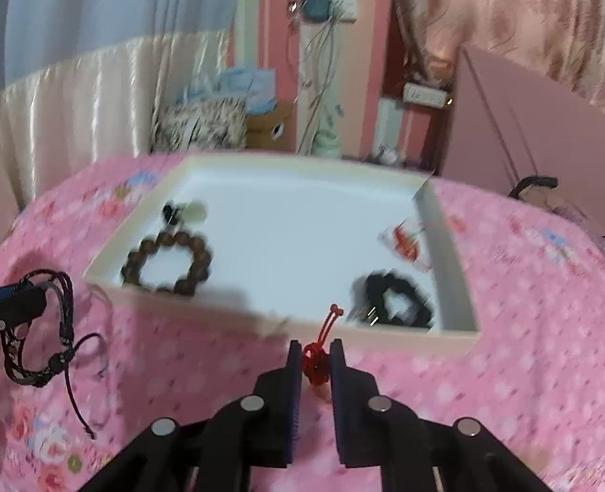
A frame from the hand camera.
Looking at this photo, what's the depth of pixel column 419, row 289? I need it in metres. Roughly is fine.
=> 0.25 m.
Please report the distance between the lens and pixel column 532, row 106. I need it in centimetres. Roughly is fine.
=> 67 cm.
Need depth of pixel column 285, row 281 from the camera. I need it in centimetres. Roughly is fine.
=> 25 cm.
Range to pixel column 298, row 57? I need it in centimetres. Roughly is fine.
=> 87 cm.
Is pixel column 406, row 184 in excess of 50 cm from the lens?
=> No.
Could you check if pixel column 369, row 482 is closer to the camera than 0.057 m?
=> No.
